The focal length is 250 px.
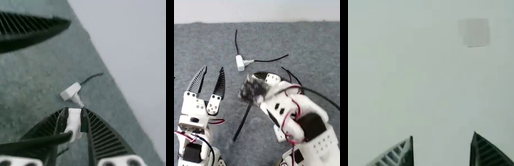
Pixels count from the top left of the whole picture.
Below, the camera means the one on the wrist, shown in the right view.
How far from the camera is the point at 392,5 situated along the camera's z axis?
0.486m

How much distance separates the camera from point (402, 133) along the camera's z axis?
0.467m

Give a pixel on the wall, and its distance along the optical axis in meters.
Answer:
(441, 141), 0.476 meters

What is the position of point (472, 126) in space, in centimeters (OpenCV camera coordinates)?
(8.0, 8.5, 48.7)

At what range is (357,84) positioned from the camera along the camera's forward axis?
46.1 cm

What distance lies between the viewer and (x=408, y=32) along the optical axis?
0.486 meters

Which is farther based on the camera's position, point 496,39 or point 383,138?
point 496,39

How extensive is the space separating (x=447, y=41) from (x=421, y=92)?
4.40 inches

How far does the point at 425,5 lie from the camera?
1.622ft

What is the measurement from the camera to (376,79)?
46.7 cm

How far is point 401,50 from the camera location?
0.480m

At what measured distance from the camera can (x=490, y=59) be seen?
1.653ft

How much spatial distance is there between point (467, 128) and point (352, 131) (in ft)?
0.704

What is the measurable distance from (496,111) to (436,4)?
0.238 metres

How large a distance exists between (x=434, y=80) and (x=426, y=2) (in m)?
0.149

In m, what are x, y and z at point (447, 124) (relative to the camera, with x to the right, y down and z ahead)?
(0.032, 0.080, 0.480)
